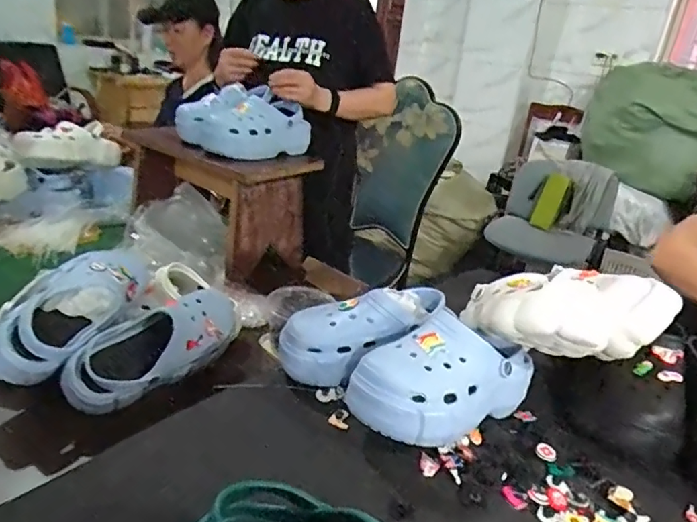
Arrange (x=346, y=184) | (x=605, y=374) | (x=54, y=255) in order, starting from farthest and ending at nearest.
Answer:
(x=346, y=184)
(x=54, y=255)
(x=605, y=374)

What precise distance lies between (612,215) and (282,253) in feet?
5.98

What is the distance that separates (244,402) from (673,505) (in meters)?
0.48

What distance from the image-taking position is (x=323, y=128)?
1.27 metres

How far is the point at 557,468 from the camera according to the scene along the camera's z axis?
59.1 centimetres

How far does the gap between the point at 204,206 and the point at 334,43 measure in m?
0.51

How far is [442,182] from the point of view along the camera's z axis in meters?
2.65

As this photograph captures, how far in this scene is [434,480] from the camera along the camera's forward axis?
1.810 feet

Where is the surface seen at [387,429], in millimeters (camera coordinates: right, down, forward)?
(41, 179, 556)

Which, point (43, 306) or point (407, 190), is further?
point (407, 190)

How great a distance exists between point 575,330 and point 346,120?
0.89 meters

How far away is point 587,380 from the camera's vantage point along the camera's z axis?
0.65m

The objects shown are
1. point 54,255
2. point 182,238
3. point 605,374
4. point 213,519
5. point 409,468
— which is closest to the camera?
point 213,519

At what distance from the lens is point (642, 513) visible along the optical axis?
20.88 inches

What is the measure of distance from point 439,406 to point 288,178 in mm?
693

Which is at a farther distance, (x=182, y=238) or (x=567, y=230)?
(x=567, y=230)

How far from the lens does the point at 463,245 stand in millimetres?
2467

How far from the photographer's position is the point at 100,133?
4.281 ft

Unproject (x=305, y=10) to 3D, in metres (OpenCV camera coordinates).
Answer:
(-0.106, -0.615, 1.283)

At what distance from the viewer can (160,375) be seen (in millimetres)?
715

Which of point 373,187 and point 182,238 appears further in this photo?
point 373,187

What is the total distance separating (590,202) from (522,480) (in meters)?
2.12

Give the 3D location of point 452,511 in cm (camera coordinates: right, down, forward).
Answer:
(10.4, 25.0, 52.1)
